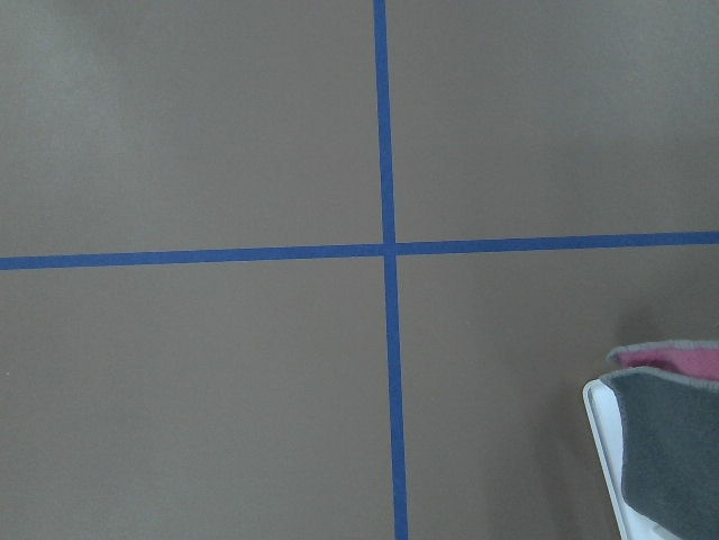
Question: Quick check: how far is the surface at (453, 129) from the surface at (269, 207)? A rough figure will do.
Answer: Straight line: 6 in.

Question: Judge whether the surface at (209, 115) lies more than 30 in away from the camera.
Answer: No

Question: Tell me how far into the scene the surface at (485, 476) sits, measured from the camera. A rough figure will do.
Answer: Close to 16 in.

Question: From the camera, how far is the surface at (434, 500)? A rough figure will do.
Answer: Approximately 16 in.

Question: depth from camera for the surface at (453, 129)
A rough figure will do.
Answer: It's 17 in away.

